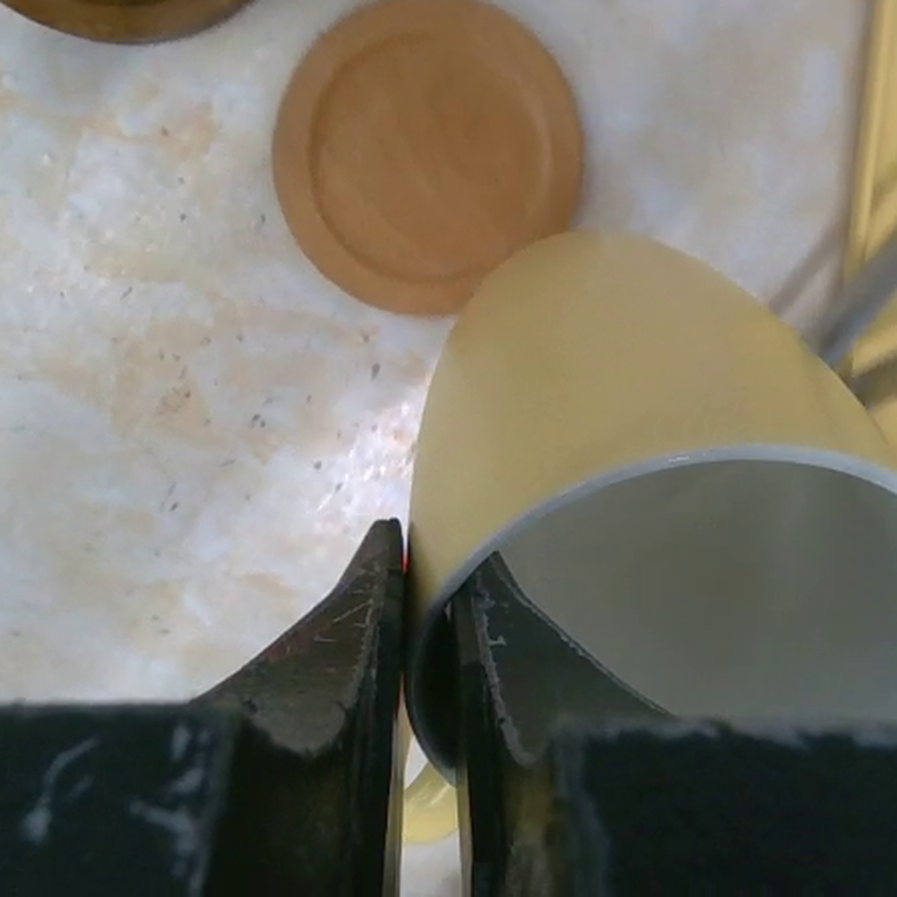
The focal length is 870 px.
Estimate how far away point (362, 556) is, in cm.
12.6
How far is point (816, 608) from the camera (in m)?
0.156
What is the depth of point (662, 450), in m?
0.104
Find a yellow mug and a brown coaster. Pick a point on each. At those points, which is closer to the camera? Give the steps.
Yellow mug: at (654, 456), depth ≈ 10.3 cm
Brown coaster: at (430, 118), depth ≈ 24.9 cm
Depths: 10.3 < 24.9
Answer: yellow mug
